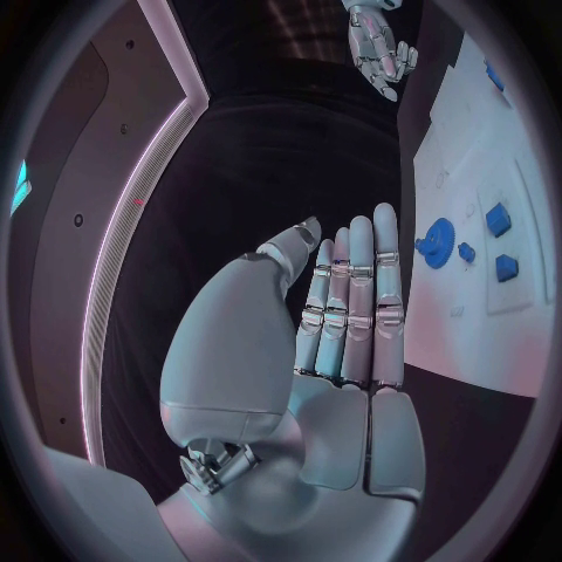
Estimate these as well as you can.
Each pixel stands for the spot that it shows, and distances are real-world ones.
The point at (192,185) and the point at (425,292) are 1.142 meters apart.
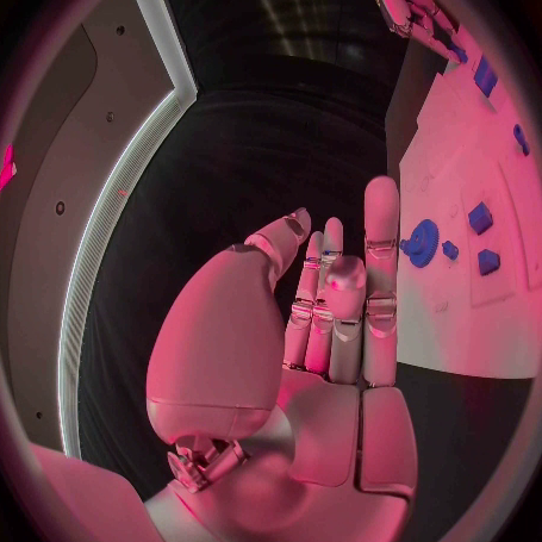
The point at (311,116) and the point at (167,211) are 0.931 meters apart.
